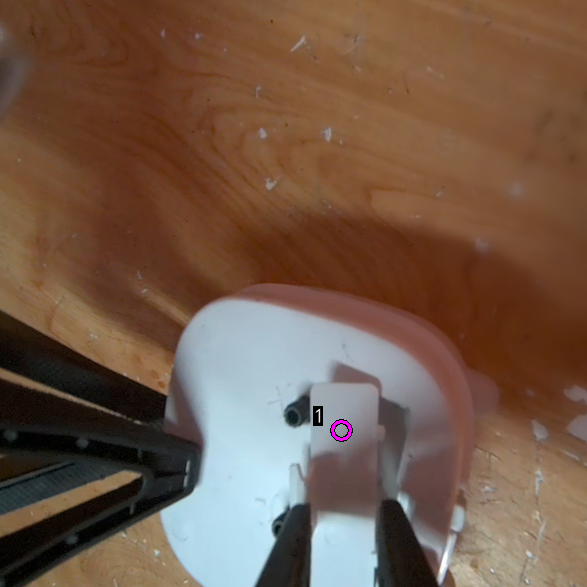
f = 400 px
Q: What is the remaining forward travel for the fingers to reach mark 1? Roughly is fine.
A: 11 mm
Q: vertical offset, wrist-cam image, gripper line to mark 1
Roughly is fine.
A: 17 mm up
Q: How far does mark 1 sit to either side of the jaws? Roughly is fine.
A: 2 mm left
